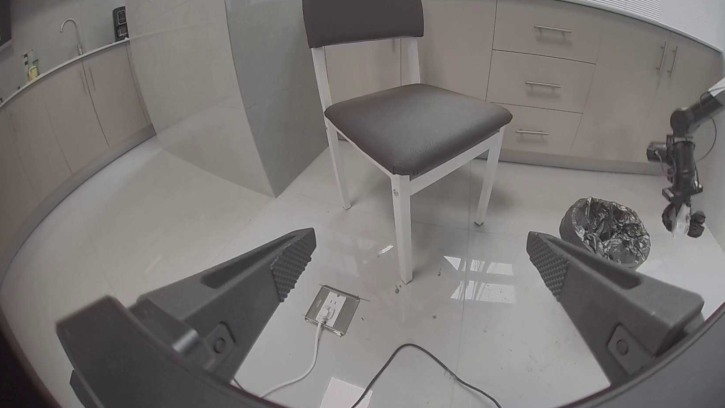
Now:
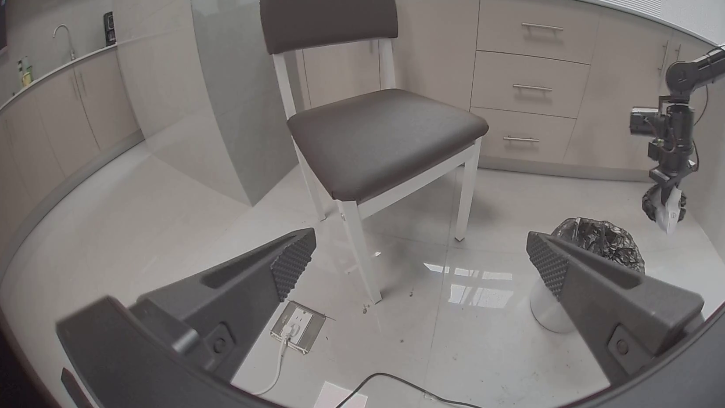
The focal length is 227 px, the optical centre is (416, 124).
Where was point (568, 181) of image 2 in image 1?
[574, 172]
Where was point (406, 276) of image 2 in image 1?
[433, 257]
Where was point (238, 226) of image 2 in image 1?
[262, 217]
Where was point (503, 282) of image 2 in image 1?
[522, 261]
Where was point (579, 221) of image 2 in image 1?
[591, 200]
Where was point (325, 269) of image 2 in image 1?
[355, 254]
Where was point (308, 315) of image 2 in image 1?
[342, 298]
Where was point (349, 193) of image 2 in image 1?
[408, 168]
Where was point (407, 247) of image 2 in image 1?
[431, 232]
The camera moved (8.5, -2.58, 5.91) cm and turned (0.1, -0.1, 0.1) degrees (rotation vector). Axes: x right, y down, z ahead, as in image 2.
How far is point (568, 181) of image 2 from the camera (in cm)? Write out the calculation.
Same point in image 1: (574, 172)
Lens distortion: too large to triangulate
Estimated depth ≈ 97.2 cm
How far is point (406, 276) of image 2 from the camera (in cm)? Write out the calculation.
Same point in image 1: (433, 257)
Lens distortion: too large to triangulate
Estimated depth ≈ 59.8 cm
